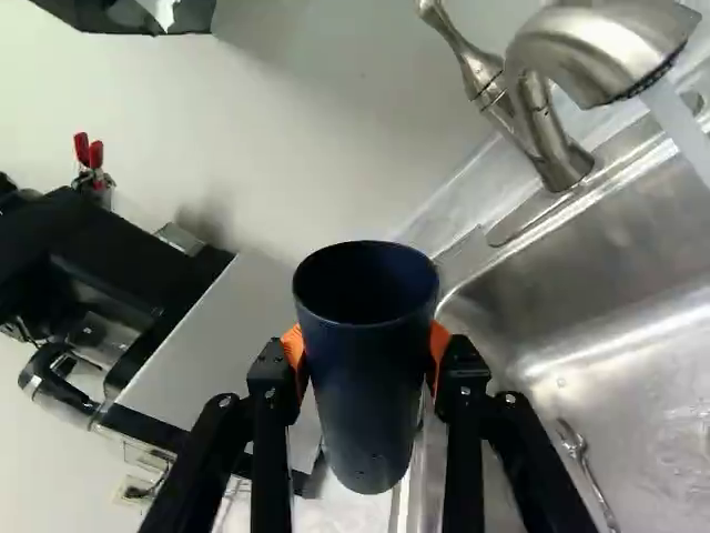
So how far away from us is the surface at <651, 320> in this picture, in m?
0.336 meters

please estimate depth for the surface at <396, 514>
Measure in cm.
28.1 centimeters

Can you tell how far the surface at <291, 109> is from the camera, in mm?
440 millimeters

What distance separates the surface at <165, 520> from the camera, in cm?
7.7 centimeters

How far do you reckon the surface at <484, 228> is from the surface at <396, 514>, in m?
0.413 meters

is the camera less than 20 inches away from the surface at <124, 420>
Yes

